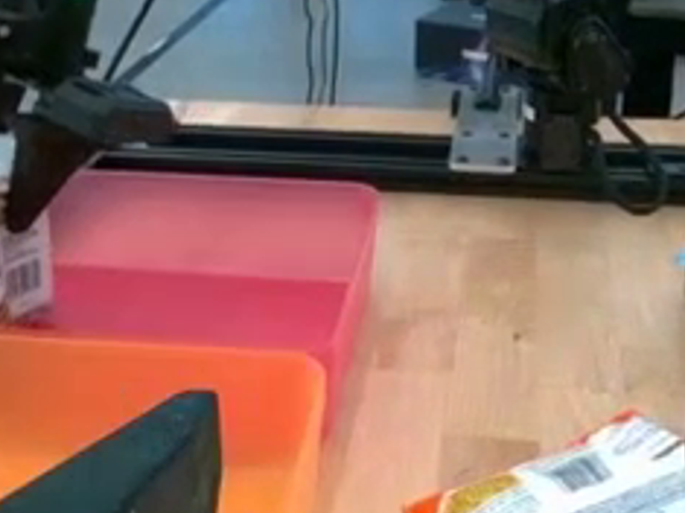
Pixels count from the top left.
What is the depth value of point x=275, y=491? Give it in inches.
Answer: It's roughly 17.5 in from the lens.
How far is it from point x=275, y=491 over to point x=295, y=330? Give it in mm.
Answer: 138 mm
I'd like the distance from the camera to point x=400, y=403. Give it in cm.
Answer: About 50.4 cm from the camera.
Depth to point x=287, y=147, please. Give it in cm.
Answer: 78.0 cm, roughly.
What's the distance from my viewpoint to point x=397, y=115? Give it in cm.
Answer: Roughly 85.8 cm.
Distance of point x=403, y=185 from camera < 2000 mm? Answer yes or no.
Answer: Yes
